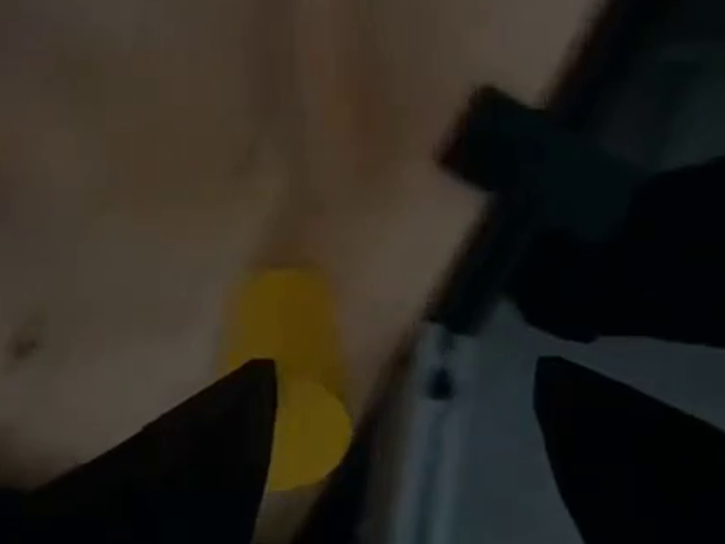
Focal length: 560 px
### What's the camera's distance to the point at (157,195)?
about 15.7 centimeters

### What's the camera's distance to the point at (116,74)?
about 14.3 centimeters

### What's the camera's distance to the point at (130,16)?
about 13.8 centimeters

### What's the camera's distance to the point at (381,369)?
about 19.1 centimeters

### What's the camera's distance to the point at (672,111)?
about 16.5 centimeters

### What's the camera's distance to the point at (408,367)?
about 18.5 centimeters

